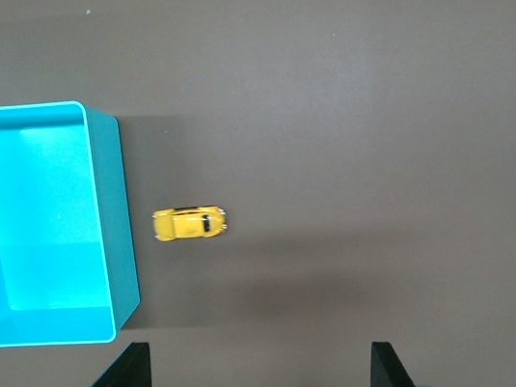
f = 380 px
**Question:** Would you say the bin at (x=115, y=213) is less than 100 centimetres from the gripper's fingertips? Return a boolean.
**Answer:** True

**Question:** Is the gripper currently to the right of the yellow beetle car at (x=190, y=223), so that it must move left? Return a boolean.
**Answer:** True

**Question:** How far does the TCP still need to travel forward to reach the level of the yellow beetle car at (x=190, y=223)?
**Answer:** About 38.2 centimetres

